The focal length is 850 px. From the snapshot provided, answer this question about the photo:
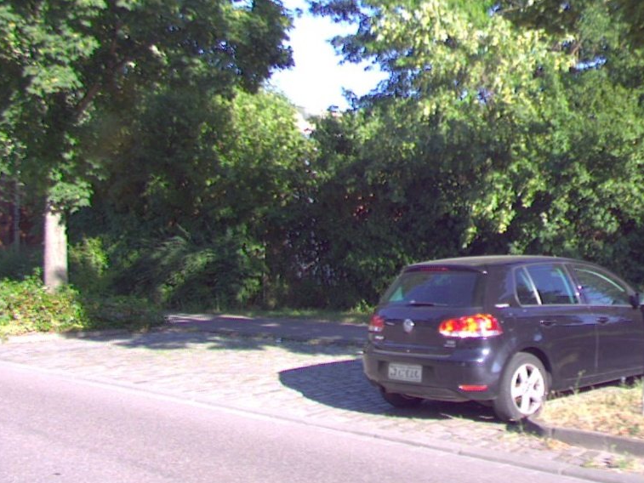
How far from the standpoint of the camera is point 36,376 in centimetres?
1304

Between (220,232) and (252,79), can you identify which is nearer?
(252,79)

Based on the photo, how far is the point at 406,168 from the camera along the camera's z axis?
63.7ft

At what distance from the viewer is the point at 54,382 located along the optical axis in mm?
12332

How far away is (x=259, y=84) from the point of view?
19539 mm

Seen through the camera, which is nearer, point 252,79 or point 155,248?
point 252,79

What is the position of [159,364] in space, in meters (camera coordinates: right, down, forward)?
(-2.35, 1.78, 13.36)

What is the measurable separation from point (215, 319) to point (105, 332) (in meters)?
4.37

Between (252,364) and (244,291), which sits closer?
(252,364)

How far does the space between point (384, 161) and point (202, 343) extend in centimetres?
567

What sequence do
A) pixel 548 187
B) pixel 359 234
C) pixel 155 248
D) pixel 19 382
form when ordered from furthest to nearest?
pixel 155 248
pixel 359 234
pixel 548 187
pixel 19 382

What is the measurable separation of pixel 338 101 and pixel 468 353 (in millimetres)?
24332

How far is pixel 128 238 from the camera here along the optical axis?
26.4 metres

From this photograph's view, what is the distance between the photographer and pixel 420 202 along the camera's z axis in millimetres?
19198

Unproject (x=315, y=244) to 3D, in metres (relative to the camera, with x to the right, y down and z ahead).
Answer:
(-0.14, 0.09, 25.40)

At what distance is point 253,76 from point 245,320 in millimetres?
5815

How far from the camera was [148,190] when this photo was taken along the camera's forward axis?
81.6ft

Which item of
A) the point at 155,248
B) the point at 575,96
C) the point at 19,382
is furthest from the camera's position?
the point at 155,248

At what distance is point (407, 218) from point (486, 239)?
7.17 feet

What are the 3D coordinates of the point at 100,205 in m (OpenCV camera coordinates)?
(-7.01, -1.15, 29.61)

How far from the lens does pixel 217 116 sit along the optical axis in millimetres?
23640

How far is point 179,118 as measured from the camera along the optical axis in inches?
951

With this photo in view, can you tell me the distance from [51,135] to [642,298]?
1352 centimetres
